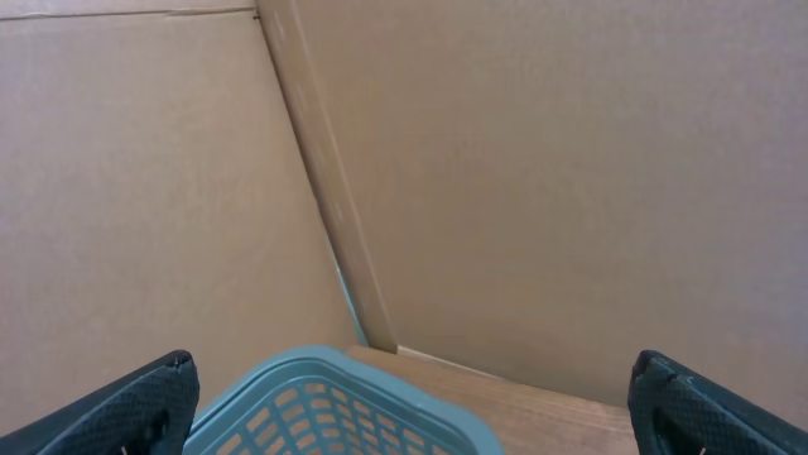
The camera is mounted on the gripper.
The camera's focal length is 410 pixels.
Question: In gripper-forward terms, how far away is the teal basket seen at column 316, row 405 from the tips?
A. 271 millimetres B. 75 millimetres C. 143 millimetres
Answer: A

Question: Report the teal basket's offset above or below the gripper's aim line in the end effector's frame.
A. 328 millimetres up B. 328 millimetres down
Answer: B

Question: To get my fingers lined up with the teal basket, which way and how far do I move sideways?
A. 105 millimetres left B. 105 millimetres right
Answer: A

